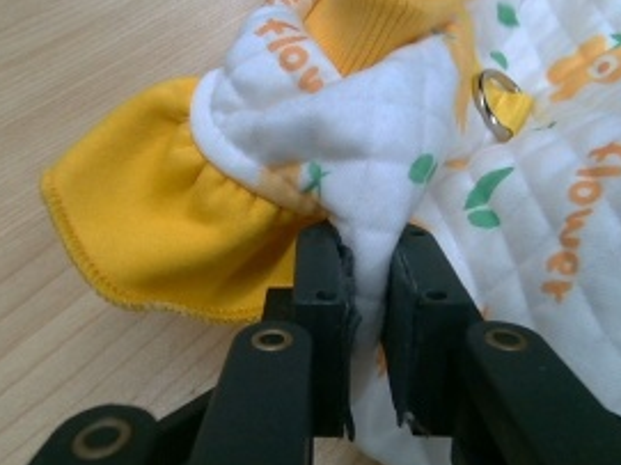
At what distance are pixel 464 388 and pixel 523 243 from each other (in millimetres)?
38

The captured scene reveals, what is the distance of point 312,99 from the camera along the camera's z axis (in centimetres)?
9.3

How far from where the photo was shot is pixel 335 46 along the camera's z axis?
109mm

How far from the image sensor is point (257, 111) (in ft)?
0.326

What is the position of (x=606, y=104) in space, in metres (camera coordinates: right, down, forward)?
(0.067, -0.029, 0.113)

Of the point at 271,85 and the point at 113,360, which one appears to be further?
the point at 113,360

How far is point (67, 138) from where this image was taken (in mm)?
172

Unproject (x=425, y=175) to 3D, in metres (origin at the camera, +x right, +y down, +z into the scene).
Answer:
(0.021, -0.011, 0.093)

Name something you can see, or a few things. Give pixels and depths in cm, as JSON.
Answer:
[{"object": "metal snap", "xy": [498, 101], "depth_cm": 14.1}]

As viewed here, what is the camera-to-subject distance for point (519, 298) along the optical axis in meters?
0.096

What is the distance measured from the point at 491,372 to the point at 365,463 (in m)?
0.070

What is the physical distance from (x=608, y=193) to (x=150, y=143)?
0.298ft

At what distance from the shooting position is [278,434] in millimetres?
53

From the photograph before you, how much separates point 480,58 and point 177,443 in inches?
5.76

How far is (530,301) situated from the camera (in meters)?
0.094

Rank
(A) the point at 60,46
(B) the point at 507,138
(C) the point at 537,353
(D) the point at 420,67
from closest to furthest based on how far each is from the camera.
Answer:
(C) the point at 537,353, (D) the point at 420,67, (B) the point at 507,138, (A) the point at 60,46

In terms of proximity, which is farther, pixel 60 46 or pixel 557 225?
pixel 60 46

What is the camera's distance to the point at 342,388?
0.260 ft
